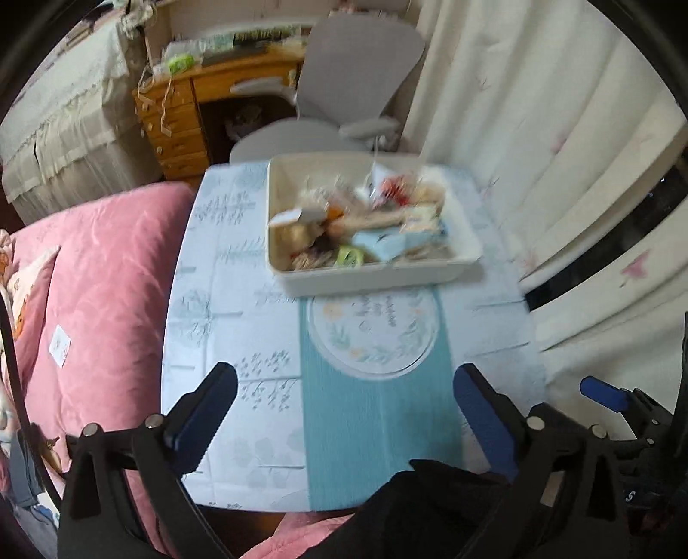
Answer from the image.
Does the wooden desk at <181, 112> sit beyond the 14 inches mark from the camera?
yes
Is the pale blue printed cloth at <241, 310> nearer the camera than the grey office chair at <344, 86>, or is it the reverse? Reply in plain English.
Pretty sure it's the pale blue printed cloth.
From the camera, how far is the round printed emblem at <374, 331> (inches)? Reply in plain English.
15.3 inches or so.
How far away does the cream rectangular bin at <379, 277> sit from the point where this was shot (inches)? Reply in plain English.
The camera is 14.5 inches from the cream rectangular bin at <379, 277>.
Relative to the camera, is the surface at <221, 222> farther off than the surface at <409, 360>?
yes
